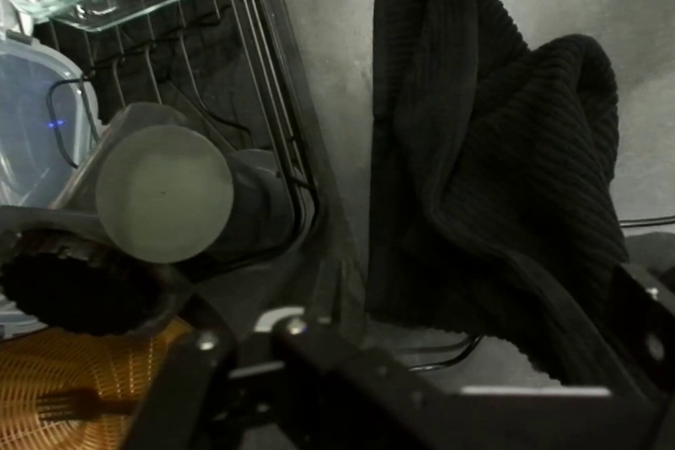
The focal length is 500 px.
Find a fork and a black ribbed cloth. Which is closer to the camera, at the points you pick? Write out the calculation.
Fork: at (73, 404), depth: about 41.9 cm
Black ribbed cloth: at (498, 251), depth: about 25.4 cm
Comparison: 25.4 < 41.9
Answer: black ribbed cloth
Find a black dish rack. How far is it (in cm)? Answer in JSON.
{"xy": [193, 58], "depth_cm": 37.7}
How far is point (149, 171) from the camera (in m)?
0.212
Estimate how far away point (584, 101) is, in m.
0.311
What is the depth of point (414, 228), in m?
0.346
